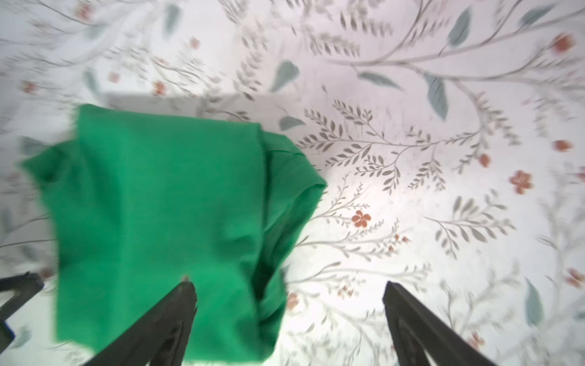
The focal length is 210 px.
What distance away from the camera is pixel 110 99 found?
0.641ft

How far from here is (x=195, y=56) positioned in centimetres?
18.8

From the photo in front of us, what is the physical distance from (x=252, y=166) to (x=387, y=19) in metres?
0.163

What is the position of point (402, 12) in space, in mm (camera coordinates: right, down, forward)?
(94, -131, 172)

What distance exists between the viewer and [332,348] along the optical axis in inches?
6.88

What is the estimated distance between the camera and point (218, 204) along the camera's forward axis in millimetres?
153

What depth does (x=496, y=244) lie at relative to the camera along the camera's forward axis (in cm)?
16.4

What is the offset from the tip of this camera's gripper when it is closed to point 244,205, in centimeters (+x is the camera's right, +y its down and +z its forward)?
(-3.4, -3.1, 5.8)

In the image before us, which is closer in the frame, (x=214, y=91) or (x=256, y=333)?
(x=256, y=333)

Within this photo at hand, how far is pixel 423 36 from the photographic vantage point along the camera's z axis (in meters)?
0.170

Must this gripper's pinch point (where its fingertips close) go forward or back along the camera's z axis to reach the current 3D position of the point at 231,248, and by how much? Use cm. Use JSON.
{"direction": "forward", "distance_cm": 5.4}

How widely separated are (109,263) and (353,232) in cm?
21.1

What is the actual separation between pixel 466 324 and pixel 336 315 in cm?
10.4

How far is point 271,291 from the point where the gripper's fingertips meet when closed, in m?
0.075

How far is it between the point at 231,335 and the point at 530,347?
233 millimetres

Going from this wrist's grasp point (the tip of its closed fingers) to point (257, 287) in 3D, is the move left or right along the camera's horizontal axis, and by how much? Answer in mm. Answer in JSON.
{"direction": "left", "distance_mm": 25}

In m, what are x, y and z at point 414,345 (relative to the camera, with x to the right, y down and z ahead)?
(0.048, 0.060, 0.078)

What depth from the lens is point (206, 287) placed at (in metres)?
0.147

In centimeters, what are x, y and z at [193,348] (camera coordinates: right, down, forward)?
(-7.2, 11.7, 15.0)

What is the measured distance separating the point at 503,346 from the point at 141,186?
31.0 cm

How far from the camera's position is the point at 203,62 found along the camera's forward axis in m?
0.187

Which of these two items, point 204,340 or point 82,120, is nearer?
point 204,340

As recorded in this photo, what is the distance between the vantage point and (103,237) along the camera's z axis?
0.570 feet

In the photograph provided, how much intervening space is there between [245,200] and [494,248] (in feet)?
0.661

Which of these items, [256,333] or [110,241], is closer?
[256,333]
